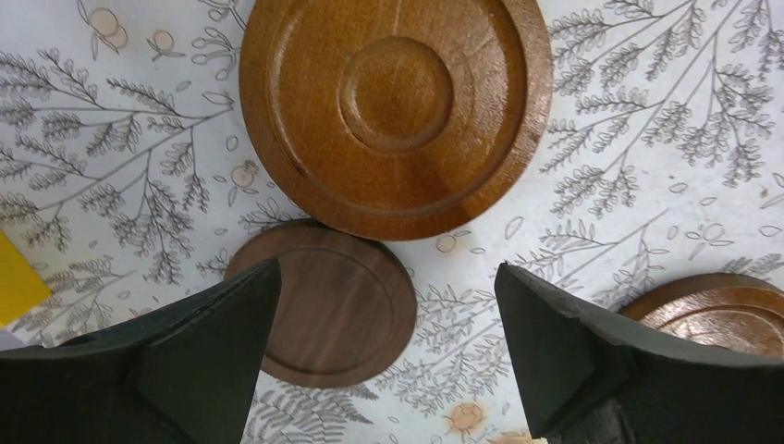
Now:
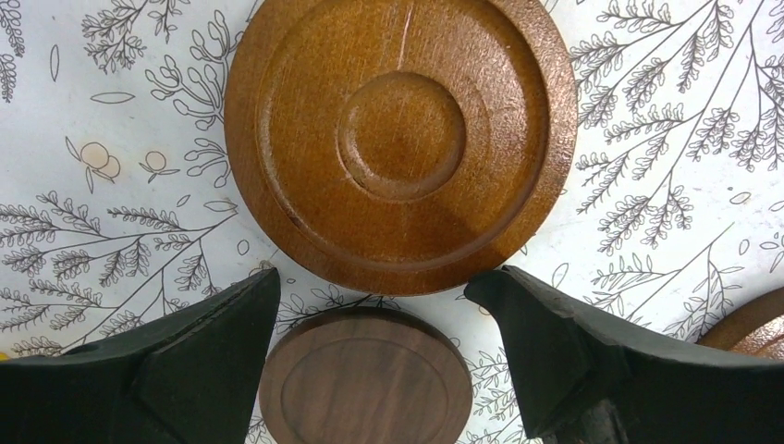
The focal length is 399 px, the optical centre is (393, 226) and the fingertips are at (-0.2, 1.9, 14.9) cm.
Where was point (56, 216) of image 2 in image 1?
[54, 75]
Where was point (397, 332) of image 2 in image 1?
[359, 249]
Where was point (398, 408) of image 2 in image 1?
[346, 323]
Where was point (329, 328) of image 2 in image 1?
[298, 235]
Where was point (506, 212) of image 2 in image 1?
[487, 166]
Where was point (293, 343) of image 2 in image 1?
[262, 242]
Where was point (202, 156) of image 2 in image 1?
[210, 46]
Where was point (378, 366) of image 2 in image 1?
[336, 280]
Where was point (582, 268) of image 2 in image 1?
[534, 225]
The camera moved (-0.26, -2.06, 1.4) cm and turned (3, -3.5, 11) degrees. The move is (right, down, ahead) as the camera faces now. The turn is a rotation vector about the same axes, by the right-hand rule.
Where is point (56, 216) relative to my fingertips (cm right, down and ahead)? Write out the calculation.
Match in image 1: (54, 75)
Lens distortion: small
Corrected for the turn = (54, 75) rotated by (-3, 3.5, -11) degrees = (79, 166)
Shift in y = 166 - 216 = -50 px
Pixels from centre = 166 - 226 = -60 px
Depth = (focal length · move down - pixels from centre · move ahead) / shift = (399 · (-2.06) - (-60) · 1.4) / (-50) = (-821.94 - (-84)) / (-50) = -737.94 / (-50) = 14.8 cm
Right of the camera ≈ -12.7 cm
Down from the camera ≈ -0.4 cm
Offset = (right, down, depth) - fingertips = (-12.7, -0.4, 14.8) - (-0.2, 1.9, 14.9) = (-12.5, -2.3, -0.1) cm
If I closed now, would that point be between the fingertips? no
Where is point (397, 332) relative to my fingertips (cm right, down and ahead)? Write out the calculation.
Match in image 1: (359, 249)
Lens distortion: small
Corrected for the turn = (359, 249) rotated by (-3, 3.5, -11) degrees = (390, 274)
Shift in y = 274 - 332 = -58 px
Pixels from centre = 274 - 226 = 48 px
Depth = (focal length · move down - pixels from centre · move ahead) / shift = (399 · (-2.06) - 48 · 1.4) / (-58) = (-821.94 - 67.2) / (-58) = -889.14 / (-58) = 15.3 cm
Right of the camera = (x - centre x) · depth / focal length = (397 - 393) · 15.3 / 399 = 0.2 cm
Down from the camera = (y - centre y) · depth / focal length = (332 - 226) · 15.3 / 399 = 4.1 cm
Offset = (right, down, depth) - fingertips = (0.2, 4.1, 15.3) - (-0.2, 1.9, 14.9) = (0.4, 2.2, 0.4) cm
If I closed now, would that point be between the fingertips? maybe
